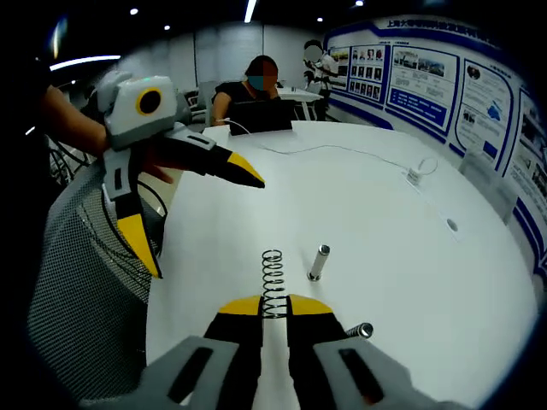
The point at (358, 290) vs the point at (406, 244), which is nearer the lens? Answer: point at (358, 290)
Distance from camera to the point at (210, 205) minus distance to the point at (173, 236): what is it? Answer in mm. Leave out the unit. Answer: 55
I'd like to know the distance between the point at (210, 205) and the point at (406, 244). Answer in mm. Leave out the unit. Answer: 346
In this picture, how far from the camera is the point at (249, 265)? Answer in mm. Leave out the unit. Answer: 220
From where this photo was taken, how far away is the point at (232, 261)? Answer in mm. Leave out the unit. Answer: 223
